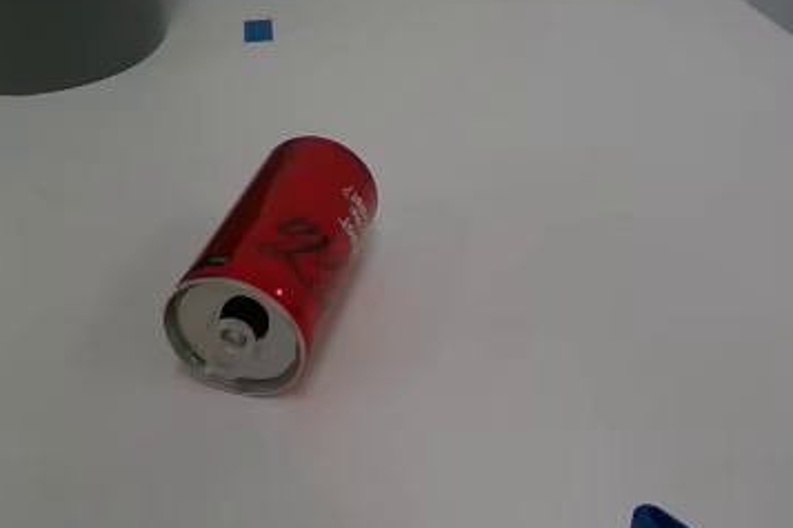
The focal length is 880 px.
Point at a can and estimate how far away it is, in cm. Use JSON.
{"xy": [258, 300], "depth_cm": 29.2}
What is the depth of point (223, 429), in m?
0.305
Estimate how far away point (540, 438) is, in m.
0.295
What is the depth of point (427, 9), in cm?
60.1
